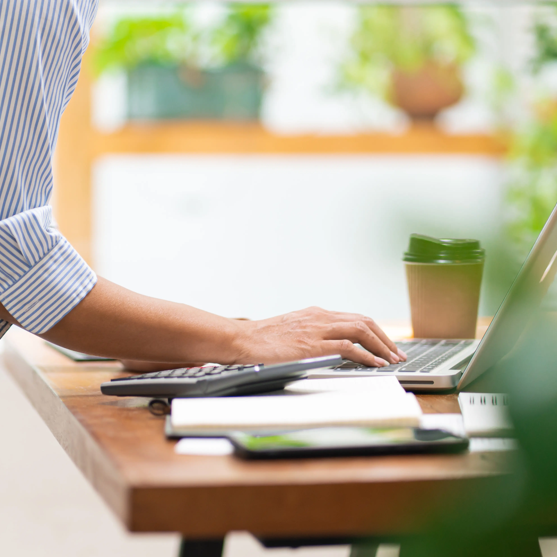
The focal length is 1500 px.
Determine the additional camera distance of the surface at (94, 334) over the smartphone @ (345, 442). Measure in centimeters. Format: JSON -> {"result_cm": 28.0}
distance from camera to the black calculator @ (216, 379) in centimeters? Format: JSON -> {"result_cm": 115.0}
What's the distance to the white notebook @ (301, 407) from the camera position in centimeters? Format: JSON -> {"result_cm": 107.1}
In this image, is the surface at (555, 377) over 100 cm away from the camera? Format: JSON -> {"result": false}
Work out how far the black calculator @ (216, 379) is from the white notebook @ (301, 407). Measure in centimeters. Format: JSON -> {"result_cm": 10.0}
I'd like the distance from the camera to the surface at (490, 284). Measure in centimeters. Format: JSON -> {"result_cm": 63.7}
